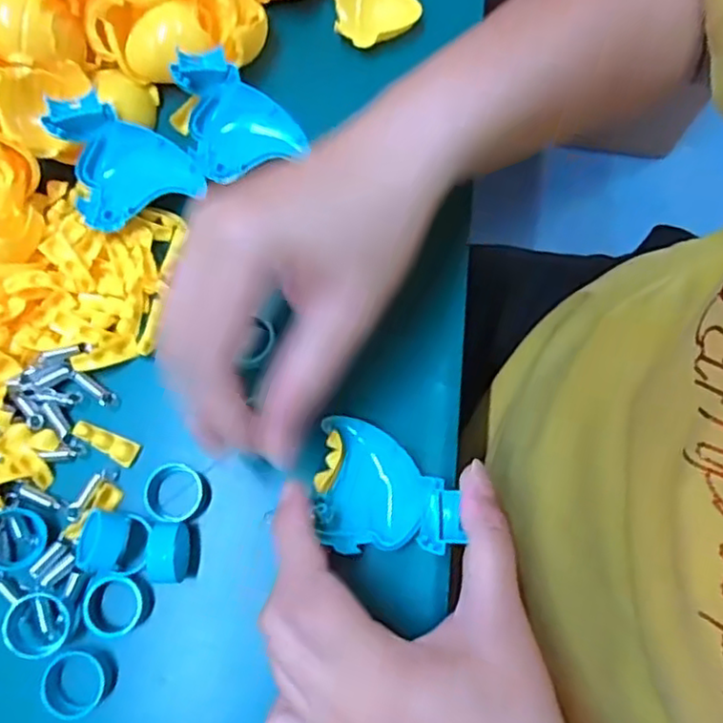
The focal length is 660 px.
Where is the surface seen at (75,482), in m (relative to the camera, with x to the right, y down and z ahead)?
(-0.133, 0.056, 0.306)

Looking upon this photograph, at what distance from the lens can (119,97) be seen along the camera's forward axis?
337mm

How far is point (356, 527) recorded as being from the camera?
11.27 inches

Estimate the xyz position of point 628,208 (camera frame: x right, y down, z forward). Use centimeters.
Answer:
(39.9, -22.9, 98.2)

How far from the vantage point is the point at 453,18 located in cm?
36.1

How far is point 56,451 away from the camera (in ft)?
0.980

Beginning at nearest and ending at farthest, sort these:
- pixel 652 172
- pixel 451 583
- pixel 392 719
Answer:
pixel 392 719 < pixel 451 583 < pixel 652 172

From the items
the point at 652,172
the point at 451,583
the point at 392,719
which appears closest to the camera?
the point at 392,719

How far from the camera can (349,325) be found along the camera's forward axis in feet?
0.780

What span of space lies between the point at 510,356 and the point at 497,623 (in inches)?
9.32

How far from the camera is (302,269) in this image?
8.59 inches

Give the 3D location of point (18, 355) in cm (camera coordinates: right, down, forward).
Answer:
(-15.7, -0.3, 30.1)

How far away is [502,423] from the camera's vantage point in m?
0.406

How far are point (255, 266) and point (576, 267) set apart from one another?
36.8 cm

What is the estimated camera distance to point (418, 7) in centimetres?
34.9

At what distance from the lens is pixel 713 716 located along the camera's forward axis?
0.224 metres

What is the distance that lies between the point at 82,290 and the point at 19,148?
7.0 cm

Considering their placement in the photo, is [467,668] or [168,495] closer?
[467,668]

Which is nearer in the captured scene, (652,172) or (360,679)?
(360,679)

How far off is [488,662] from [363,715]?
4.8 cm

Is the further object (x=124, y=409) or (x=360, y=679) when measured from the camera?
(x=124, y=409)

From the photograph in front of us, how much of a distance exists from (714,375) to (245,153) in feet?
0.775

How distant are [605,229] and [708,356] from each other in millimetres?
828
